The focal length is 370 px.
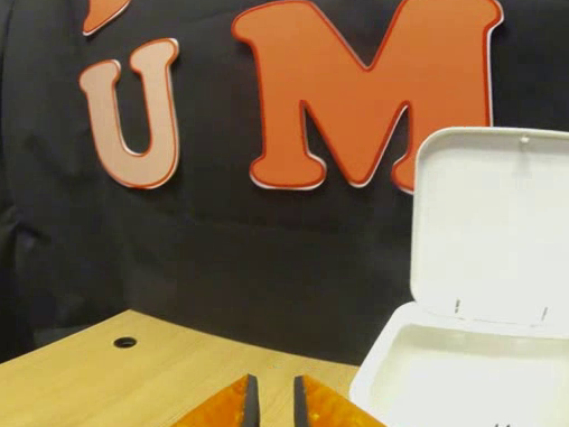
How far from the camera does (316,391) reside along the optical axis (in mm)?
124

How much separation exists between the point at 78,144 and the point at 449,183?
2.403 feet

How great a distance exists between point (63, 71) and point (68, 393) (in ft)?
2.433

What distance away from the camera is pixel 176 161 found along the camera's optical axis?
57.4 centimetres

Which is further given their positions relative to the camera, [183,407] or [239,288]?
[239,288]

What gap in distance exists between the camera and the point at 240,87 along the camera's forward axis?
477 millimetres

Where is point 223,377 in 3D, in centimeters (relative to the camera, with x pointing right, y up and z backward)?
(-10.8, -33.4, -58.0)

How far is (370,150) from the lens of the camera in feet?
1.432

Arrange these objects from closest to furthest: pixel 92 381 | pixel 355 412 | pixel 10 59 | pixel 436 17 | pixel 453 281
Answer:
pixel 355 412, pixel 453 281, pixel 436 17, pixel 92 381, pixel 10 59

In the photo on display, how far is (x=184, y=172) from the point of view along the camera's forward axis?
1.901ft

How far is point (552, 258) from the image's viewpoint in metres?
0.247

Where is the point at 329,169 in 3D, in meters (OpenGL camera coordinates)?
(0.060, 0.066, -0.470)

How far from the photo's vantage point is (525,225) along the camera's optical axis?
25.7cm

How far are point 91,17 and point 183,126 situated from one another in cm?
37.7

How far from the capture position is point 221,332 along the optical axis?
0.714m

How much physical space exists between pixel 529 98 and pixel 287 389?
0.607 metres

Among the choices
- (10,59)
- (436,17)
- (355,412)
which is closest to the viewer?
(355,412)

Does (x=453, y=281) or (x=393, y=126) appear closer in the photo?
(x=453, y=281)

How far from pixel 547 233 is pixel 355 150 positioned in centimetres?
26.2

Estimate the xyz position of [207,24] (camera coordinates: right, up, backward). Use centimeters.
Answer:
(-11.1, 32.4, -46.1)

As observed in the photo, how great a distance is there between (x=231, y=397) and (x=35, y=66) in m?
0.891

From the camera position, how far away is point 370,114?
41.8cm

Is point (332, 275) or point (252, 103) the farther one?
point (332, 275)
